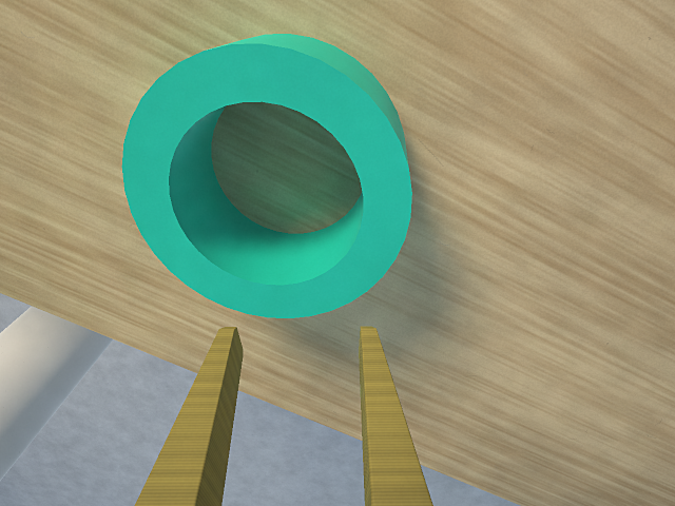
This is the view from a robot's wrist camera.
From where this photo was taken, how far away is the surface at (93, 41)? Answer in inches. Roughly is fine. Roughly 8 inches from the viewpoint.
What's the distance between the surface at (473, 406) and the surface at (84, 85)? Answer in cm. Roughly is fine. It comes to 28 centimetres.
